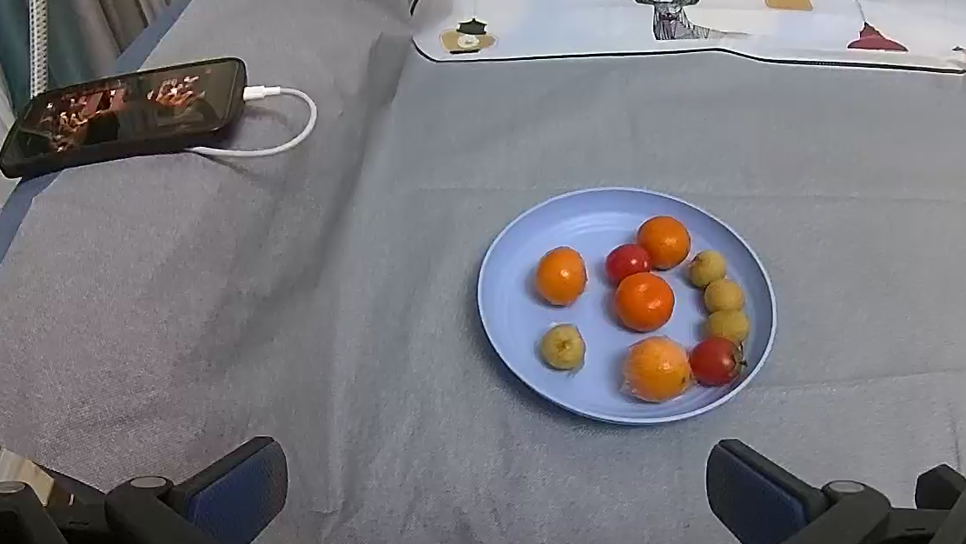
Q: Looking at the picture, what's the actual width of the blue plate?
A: About 19.3 cm.
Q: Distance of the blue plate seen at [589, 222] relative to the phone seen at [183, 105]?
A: About 28.7 cm.
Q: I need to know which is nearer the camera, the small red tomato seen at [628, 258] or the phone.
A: The phone.
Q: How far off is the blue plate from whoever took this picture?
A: About 46.6 cm.
